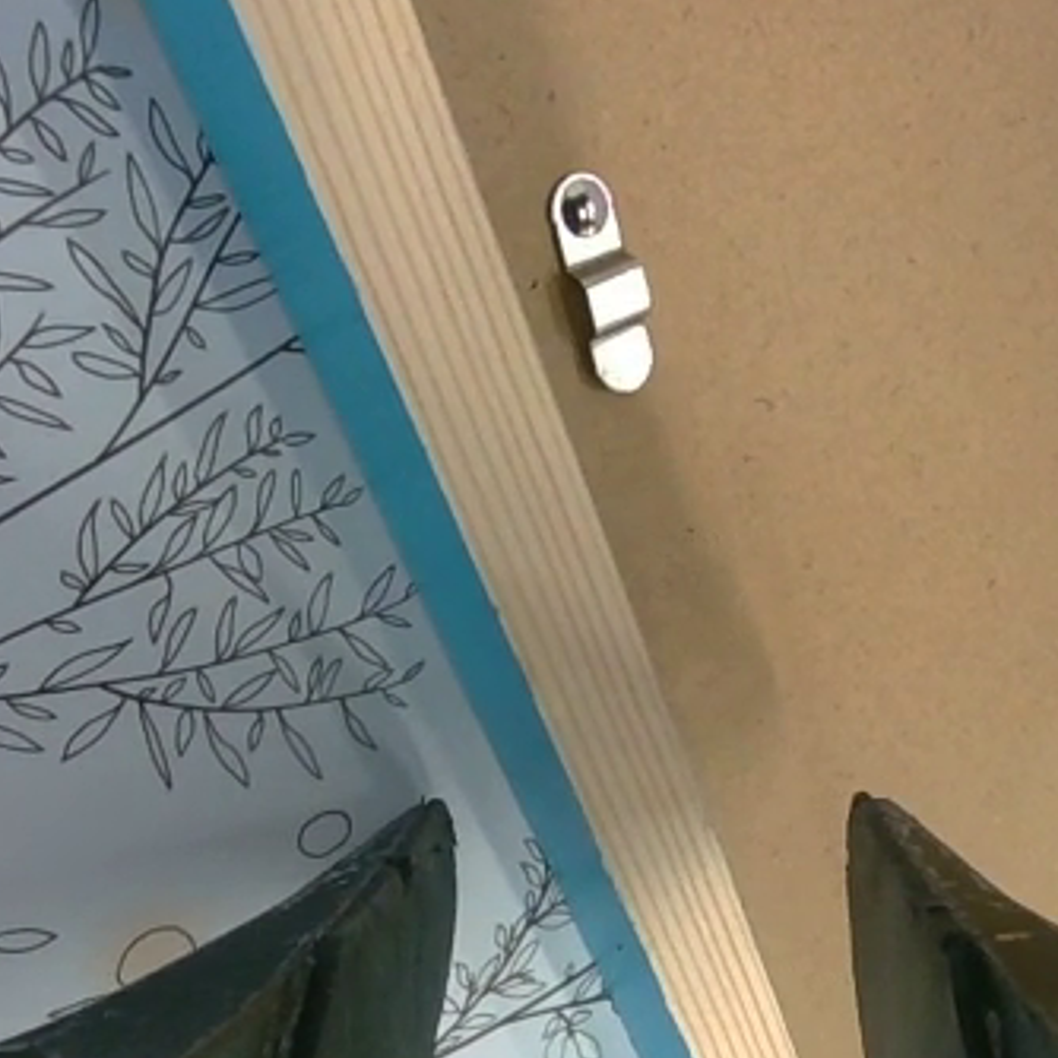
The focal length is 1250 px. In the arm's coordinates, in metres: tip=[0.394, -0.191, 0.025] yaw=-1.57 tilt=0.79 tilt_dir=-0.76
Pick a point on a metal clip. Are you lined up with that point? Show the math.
Metal clip: at (609, 274)
Spot straight below the gripper: (642, 835)
Offset right in the image ≈ -0.002 m
Offset up in the image ≈ 0.064 m
Image right, in the arm's axes = (cos(yaw), sin(yaw)) = (cos(-1.57), sin(-1.57)) = (0.001, -1.000)
Image up, in the arm's axes = (-sin(yaw), cos(yaw)) = (1.000, 0.001)
Move = offset right × image right + offset up × image up = -0.002 × (0.001, -1.000) + 0.064 × (1.000, 0.001) = (0.064, 0.002) m
Target = tip + move = (0.394, -0.191) + (0.064, 0.002) = (0.458, -0.189) m
Length of the move = √(0.064² + 0.002²) = 0.064 m
Lined up (within 0.02 m)? 0.064 ≥ 0.02, so no
